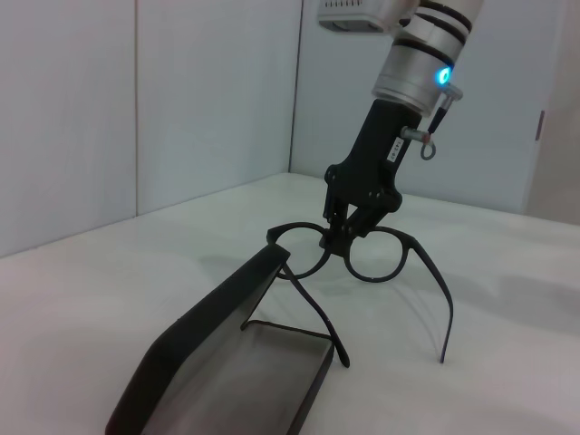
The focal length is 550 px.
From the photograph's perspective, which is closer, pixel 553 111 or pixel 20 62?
pixel 20 62

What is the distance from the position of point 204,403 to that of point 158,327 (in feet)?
0.341

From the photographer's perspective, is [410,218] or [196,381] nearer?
[196,381]

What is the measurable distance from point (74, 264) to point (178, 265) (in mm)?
95

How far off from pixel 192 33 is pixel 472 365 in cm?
49.7

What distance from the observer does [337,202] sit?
0.488m

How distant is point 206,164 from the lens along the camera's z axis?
2.534ft

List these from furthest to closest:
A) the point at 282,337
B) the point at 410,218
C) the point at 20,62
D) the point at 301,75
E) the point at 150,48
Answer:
the point at 301,75 → the point at 410,218 → the point at 150,48 → the point at 20,62 → the point at 282,337

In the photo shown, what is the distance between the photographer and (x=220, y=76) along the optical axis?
0.752m

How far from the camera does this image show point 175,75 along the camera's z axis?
0.667 meters

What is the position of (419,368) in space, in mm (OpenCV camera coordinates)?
(96, 106, 396)

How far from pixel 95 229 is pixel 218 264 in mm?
160

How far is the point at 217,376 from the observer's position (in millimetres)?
361

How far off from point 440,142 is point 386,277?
408 mm

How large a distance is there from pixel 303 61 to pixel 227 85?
0.709ft

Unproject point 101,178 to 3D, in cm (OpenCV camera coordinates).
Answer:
(-19.7, -4.6, 60.0)

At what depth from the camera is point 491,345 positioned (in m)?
0.439

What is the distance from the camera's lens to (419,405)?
35.3 centimetres

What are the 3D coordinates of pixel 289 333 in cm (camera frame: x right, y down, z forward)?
(0.4, 8.6, 42.0)

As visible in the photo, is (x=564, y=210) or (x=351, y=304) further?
(x=564, y=210)

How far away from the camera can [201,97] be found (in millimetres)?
725

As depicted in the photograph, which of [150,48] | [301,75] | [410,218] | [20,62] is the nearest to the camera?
[20,62]

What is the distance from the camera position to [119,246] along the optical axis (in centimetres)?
57.6
